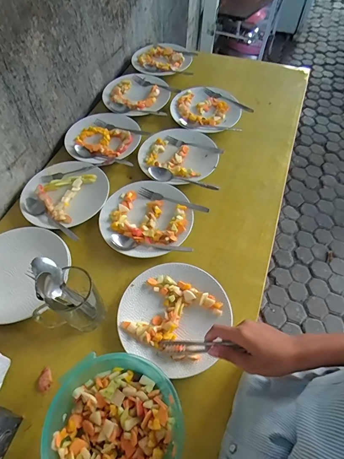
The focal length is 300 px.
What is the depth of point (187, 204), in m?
0.679
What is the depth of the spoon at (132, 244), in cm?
61.2
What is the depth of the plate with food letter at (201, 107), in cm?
87.5
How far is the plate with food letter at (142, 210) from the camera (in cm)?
66.4
